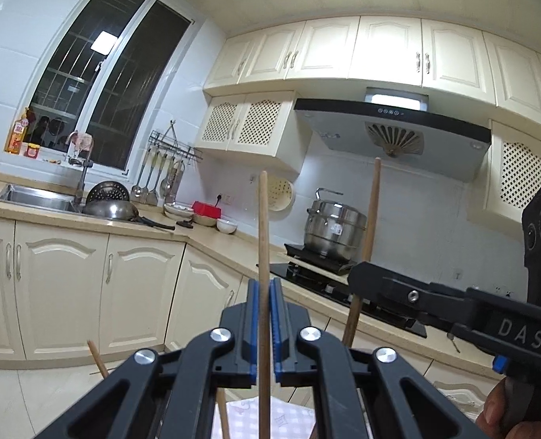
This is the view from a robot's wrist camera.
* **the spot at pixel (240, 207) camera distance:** 71.3 in
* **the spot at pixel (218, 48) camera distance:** 62.6 in
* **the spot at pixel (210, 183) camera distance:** 77.5 in
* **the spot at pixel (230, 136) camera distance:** 60.6 in
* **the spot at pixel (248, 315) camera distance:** 3.6 in
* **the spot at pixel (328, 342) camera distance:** 2.9 in
